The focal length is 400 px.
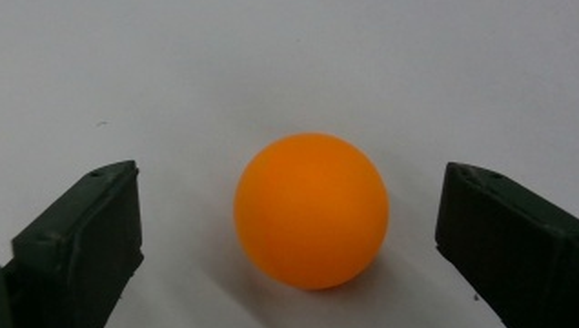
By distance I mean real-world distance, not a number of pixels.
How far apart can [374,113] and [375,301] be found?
0.065m

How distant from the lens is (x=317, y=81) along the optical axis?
0.150m

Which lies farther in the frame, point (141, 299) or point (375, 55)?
point (375, 55)

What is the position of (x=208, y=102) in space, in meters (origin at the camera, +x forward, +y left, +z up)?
(0.140, 0.029, 0.022)

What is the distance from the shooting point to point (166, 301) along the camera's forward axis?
0.361ft

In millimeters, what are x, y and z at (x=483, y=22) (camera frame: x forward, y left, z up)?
(175, -82, 60)

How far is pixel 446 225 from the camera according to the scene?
0.096m

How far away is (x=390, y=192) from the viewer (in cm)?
13.4

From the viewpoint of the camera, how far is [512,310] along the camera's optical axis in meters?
0.077

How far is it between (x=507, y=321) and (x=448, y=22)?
0.132 meters

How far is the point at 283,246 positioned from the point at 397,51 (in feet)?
0.342

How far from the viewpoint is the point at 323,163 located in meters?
0.094

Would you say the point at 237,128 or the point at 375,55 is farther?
the point at 375,55

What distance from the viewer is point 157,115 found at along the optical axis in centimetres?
13.5

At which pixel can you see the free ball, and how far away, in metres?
(312, 210), 0.090 metres

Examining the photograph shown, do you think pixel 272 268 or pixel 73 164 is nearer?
pixel 272 268

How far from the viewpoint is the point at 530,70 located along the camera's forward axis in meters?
0.167

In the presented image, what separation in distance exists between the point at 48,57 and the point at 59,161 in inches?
1.77
